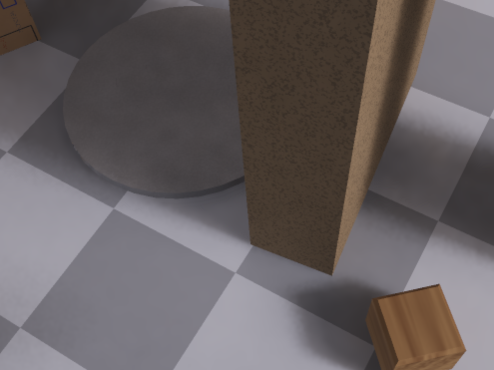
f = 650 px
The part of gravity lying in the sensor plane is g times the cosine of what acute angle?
58°
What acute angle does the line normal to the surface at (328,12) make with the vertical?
90°
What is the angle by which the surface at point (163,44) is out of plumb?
90°
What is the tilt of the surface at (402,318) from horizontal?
0°
